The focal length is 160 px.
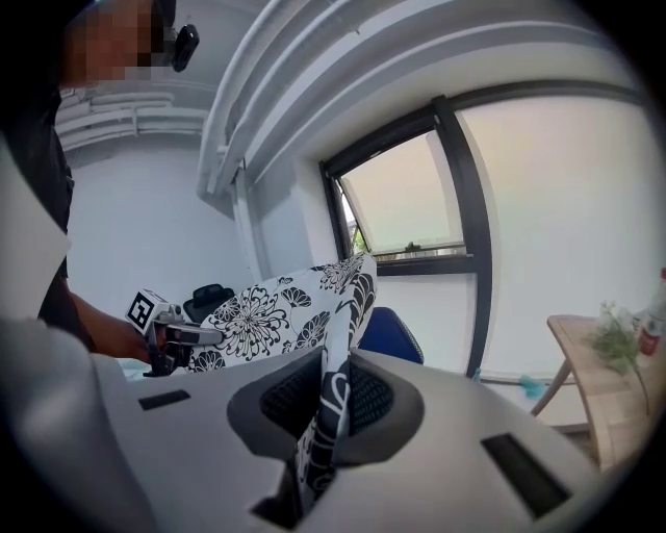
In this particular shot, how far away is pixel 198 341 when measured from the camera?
0.724ft

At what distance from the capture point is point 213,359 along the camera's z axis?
22.5 centimetres

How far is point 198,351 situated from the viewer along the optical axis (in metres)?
0.223
